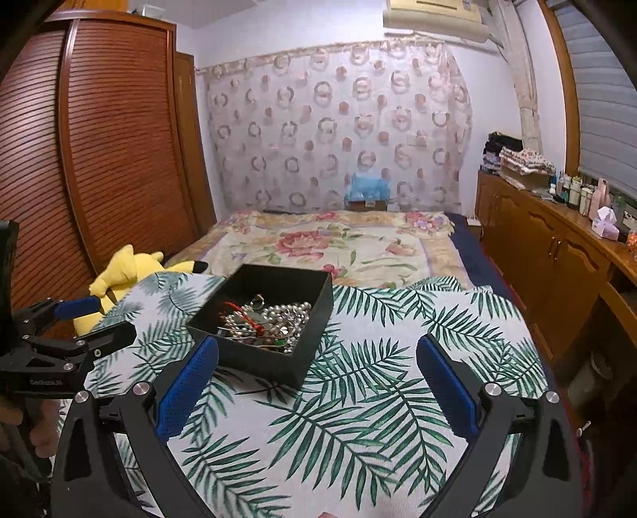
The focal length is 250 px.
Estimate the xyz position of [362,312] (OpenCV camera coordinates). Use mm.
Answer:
(58, 56, 308)

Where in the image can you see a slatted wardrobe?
[100,140]

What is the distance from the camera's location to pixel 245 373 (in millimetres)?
242

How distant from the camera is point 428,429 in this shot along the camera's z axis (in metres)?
0.167

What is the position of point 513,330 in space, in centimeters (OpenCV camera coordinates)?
(25.2, 7.8, 23.2)

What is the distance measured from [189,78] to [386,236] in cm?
230.0

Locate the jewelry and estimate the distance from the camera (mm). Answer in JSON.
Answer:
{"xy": [267, 319], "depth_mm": 287}

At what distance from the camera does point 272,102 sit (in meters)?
1.730

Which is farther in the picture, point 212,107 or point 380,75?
point 212,107

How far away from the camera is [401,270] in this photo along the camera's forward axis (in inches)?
35.04

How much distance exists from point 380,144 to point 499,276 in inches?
57.66

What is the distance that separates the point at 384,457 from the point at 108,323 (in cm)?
46.7

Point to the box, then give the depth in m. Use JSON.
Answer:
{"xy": [255, 359], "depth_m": 0.214}

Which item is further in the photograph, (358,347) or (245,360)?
(358,347)

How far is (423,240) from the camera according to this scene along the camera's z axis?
3.617 ft

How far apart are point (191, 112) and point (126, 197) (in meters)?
1.473

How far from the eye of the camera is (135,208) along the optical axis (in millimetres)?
898

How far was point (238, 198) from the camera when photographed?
226.3 centimetres

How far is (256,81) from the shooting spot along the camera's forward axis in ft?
5.379

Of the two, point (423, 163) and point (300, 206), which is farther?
point (300, 206)
